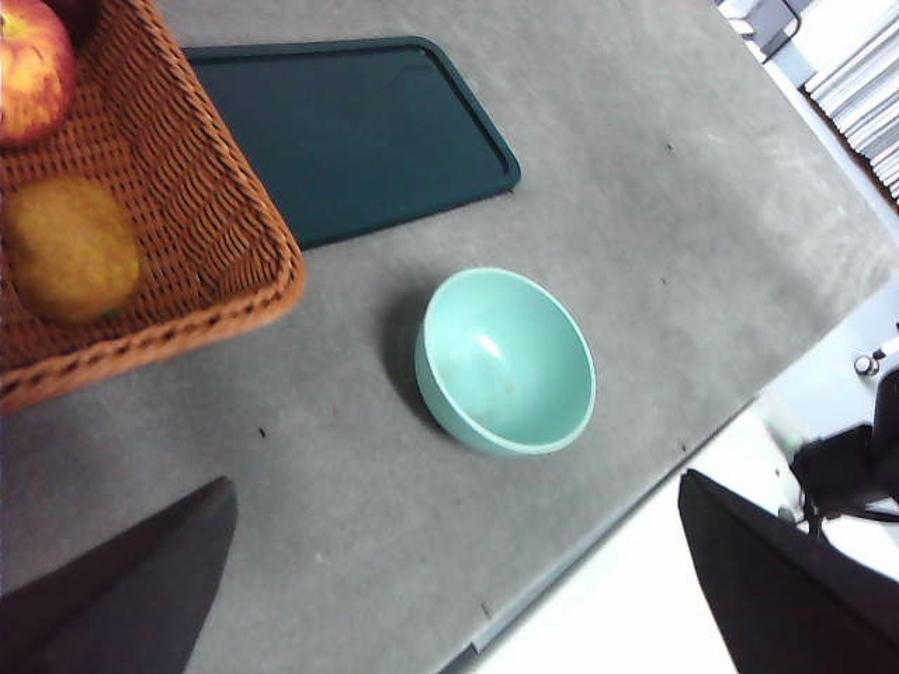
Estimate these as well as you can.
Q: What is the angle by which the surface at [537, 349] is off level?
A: 56°
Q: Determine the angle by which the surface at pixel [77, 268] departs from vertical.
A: 65°
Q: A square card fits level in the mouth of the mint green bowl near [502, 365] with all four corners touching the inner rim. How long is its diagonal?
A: 11.1 cm
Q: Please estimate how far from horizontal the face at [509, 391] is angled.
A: 25°
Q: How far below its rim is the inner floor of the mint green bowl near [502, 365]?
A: 5.0 cm
